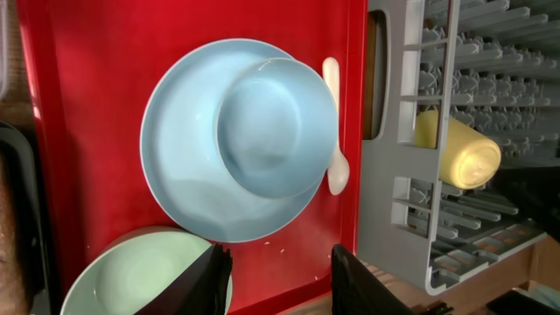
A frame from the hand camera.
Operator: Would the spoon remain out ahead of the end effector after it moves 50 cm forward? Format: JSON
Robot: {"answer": false}
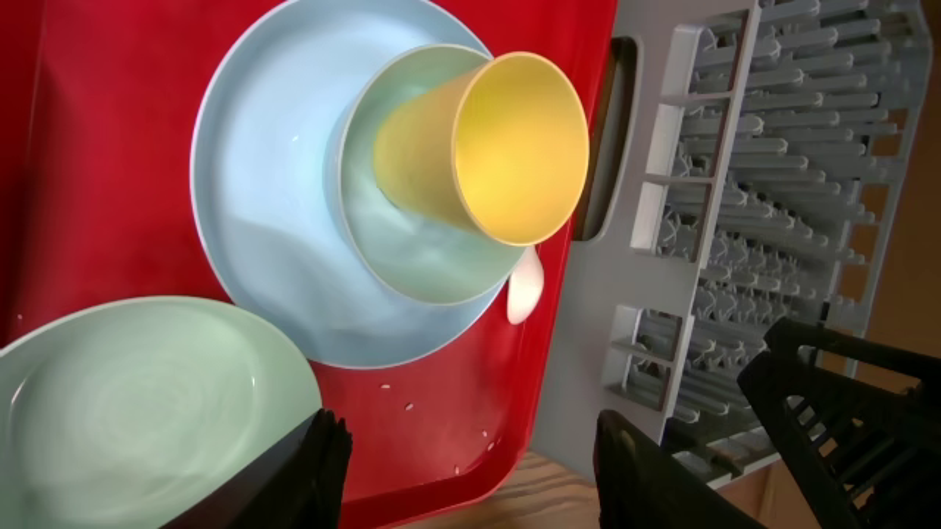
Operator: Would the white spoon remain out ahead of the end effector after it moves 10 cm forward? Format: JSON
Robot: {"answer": true}
